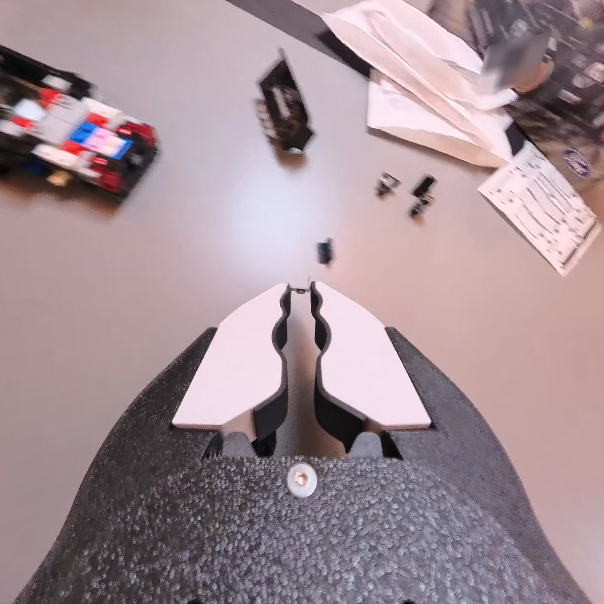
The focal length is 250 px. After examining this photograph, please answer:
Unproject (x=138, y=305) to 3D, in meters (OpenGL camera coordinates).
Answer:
(-0.095, -0.002, -0.148)

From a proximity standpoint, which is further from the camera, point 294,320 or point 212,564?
point 294,320

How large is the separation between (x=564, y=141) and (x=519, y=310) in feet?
0.614

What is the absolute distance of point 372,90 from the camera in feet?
0.774

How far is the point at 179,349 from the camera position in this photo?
146 mm

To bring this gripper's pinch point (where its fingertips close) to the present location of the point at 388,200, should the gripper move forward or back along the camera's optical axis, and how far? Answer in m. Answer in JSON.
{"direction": "forward", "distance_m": 0.065}

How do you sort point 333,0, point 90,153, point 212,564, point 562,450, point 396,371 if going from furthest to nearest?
point 333,0 > point 562,450 > point 90,153 > point 396,371 > point 212,564

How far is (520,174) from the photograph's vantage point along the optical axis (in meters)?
0.238

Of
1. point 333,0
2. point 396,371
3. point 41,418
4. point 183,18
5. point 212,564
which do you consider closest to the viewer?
point 212,564

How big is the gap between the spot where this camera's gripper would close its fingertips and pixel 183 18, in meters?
0.263

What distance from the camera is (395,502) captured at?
4.7 centimetres

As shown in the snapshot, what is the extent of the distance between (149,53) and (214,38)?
5.7 cm

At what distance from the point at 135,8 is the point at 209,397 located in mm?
319

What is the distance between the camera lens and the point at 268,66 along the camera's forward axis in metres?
0.221

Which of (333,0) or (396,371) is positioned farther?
(333,0)

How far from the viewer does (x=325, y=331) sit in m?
0.097

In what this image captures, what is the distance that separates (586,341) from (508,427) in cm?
11.6

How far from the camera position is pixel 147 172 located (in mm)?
171

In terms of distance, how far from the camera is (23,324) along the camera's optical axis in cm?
13.3

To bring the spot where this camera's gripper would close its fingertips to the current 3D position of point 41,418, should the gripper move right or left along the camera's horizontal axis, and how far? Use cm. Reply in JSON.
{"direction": "left", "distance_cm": 12.8}

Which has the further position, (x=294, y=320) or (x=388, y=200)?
(x=388, y=200)

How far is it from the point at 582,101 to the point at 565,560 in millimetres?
357

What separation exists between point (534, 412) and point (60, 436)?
29.4 centimetres

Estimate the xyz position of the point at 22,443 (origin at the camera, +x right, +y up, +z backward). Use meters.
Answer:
(-0.133, -0.067, -0.120)

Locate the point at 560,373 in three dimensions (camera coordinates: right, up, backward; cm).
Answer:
(20.2, -5.6, -19.8)

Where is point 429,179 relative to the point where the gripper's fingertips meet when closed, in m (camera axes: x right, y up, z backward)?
(0.106, 0.094, -0.067)

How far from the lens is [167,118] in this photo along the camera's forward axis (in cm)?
18.6
